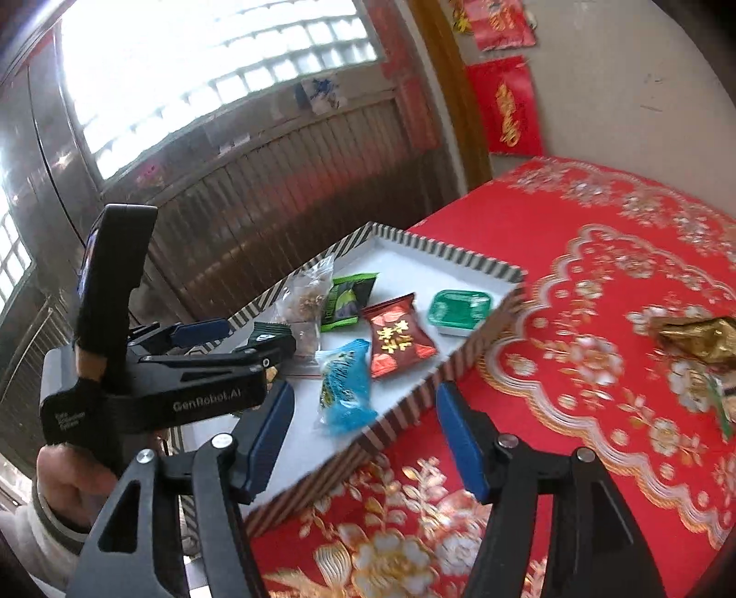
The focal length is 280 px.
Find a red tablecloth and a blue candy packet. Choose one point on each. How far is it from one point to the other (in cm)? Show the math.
Red tablecloth: at (598, 295), depth: about 19.6 cm
Blue candy packet: at (346, 387), depth: about 19.9 cm
Offset across the image: about 24.0 cm
Depth offset = 19.9 - 19.6 = 0.3 cm
Straight-line distance = sqrt(offset across the image^2 + depth offset^2) = sqrt(24.0^2 + 0.3^2) = 24.0 cm
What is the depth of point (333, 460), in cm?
14.9
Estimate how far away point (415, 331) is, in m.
0.220
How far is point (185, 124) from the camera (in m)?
0.332
